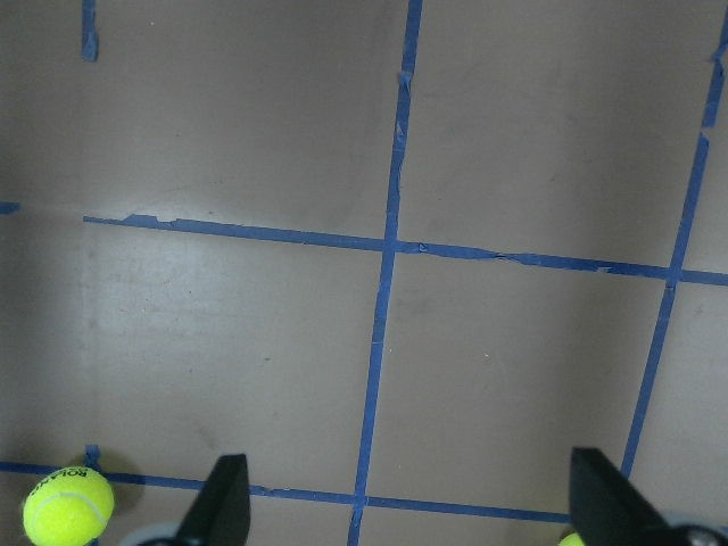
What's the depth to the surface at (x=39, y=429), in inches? 19 inches
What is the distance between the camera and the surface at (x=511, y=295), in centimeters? 44 centimeters
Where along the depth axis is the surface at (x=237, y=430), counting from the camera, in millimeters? 470 millimeters
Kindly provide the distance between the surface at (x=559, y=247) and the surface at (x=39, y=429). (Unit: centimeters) 48 centimeters
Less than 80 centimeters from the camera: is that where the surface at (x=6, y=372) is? yes
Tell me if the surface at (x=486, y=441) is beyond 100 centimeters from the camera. no
